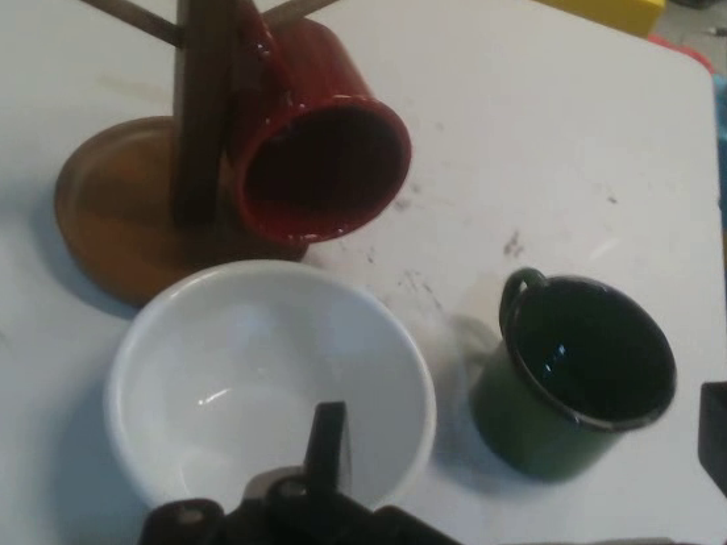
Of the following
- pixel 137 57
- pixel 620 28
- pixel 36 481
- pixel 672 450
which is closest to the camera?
pixel 36 481

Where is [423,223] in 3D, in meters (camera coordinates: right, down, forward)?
(0.040, -0.033, 0.536)

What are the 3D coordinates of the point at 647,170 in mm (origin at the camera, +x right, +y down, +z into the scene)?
(224, -81, 631)

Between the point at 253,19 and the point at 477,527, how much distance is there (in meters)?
0.28

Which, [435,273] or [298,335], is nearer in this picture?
[298,335]

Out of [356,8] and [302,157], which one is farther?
[356,8]

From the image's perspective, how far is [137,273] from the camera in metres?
0.44

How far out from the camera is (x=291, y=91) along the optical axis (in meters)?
0.39

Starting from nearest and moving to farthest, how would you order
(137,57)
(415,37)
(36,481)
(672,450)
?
(36,481), (672,450), (137,57), (415,37)

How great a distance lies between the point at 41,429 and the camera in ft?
1.27

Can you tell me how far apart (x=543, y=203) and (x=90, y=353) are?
12.94 inches

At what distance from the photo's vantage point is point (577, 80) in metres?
0.69

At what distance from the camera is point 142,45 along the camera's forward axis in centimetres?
57.9

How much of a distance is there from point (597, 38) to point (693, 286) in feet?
0.94

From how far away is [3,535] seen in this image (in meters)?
0.35

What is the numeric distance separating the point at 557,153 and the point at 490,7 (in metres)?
0.19

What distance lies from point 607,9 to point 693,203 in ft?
1.66

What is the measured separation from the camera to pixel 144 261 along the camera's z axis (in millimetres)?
447

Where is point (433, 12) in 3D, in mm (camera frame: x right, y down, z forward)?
(61, -227, 700)

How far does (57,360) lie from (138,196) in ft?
0.36

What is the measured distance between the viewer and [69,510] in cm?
36.7

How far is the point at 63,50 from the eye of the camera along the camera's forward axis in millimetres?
556

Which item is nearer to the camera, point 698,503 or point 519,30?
point 698,503
